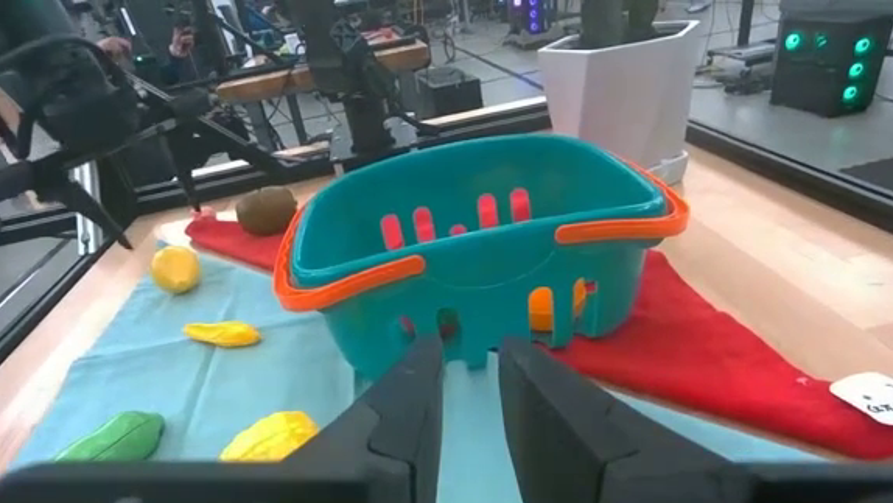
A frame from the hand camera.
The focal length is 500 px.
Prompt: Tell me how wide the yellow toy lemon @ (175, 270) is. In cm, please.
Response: 4.4 centimetres

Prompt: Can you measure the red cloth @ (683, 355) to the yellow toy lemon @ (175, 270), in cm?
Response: 42.9 centimetres

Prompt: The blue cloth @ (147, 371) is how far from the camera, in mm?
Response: 379 millimetres

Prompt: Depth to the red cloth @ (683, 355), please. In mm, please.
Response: 295 millimetres

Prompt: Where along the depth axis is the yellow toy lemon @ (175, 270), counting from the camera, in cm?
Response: 46.7 centimetres

